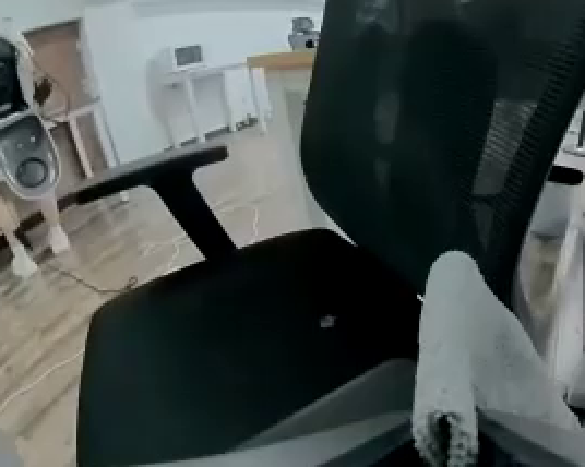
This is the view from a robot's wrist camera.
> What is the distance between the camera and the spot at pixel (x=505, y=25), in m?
~0.182 m
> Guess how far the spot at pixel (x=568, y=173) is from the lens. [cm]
~97.4 cm
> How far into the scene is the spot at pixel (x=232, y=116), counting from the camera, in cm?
~392.1 cm
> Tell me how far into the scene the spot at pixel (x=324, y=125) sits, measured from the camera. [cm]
~48.8 cm
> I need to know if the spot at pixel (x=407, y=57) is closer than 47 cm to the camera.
yes
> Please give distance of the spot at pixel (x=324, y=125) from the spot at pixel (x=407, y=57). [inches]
~7.9 in
